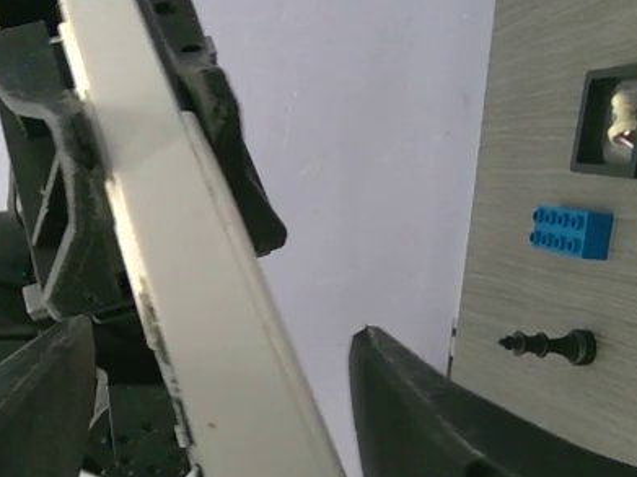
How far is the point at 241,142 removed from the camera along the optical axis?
0.16m

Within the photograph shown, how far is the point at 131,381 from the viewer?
1.002 ft

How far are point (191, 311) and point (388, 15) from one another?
2.221 feet

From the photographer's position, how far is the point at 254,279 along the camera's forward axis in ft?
0.42

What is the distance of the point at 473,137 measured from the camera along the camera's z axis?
0.77 metres

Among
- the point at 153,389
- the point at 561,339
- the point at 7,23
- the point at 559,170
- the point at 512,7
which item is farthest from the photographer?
the point at 512,7

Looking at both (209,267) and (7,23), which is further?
(7,23)

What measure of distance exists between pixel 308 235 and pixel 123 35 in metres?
0.58

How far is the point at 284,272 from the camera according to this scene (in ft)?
2.44

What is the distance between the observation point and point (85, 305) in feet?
0.64

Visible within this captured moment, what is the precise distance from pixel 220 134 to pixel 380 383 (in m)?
0.06

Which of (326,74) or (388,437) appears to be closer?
(388,437)

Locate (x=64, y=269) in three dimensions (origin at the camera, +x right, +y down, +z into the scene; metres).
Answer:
(-0.065, 0.008, 0.174)

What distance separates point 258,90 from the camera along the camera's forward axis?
72.3 centimetres

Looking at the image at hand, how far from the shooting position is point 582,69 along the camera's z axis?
54.6 centimetres

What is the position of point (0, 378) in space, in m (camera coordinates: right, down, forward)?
(-0.050, 0.022, 0.105)

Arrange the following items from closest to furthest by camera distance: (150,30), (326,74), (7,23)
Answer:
1. (150,30)
2. (7,23)
3. (326,74)

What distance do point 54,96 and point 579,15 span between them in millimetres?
476

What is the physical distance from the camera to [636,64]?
0.46m

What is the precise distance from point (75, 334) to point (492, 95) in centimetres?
60.3

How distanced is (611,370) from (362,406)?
399 mm

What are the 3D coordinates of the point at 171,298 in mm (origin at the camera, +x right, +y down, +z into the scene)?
(-27, 11, 127)

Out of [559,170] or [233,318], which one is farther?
[559,170]
